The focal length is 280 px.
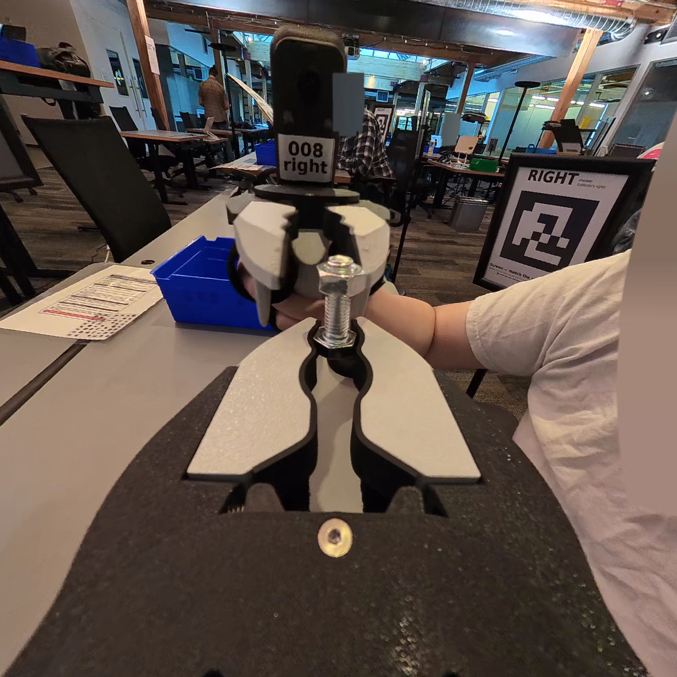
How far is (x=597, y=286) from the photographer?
0.282 metres

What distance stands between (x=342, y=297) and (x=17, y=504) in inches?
15.59

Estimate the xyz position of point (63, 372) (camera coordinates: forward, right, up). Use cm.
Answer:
(41.0, -39.7, -5.0)

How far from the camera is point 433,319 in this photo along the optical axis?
42.7 centimetres

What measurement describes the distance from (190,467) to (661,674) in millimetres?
351

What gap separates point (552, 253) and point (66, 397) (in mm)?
907

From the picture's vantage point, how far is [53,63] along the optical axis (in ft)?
6.302

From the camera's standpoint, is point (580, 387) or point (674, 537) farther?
point (580, 387)

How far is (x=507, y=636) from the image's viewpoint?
40mm

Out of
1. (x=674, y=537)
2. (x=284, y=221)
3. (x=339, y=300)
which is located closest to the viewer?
(x=339, y=300)

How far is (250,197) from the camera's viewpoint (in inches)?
7.01

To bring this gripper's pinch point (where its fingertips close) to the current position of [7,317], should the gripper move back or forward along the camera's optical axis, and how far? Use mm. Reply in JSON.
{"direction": "forward", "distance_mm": 354}

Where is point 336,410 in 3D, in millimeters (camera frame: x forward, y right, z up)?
(404, -2, -102)

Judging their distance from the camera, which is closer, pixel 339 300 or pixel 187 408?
pixel 187 408

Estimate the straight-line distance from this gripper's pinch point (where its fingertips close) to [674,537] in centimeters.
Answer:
28.5

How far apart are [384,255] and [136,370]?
453mm

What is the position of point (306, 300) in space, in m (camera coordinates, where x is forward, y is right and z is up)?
(0.209, -0.024, 0.028)

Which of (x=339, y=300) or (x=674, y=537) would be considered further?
(x=674, y=537)

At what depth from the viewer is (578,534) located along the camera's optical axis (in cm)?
25.4

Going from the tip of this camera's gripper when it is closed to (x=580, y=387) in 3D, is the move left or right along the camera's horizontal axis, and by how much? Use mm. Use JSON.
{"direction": "right", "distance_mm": 241}

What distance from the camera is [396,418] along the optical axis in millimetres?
77

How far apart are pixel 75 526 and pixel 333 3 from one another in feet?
21.699

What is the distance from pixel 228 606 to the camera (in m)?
0.041

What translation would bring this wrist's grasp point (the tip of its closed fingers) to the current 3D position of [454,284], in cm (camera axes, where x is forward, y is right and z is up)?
(239.1, 103.8, 47.5)

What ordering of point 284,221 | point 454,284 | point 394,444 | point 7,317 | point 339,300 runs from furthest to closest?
point 454,284, point 7,317, point 284,221, point 339,300, point 394,444

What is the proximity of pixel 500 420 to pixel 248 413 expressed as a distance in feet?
1.964

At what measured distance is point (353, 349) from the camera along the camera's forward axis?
0.114 meters
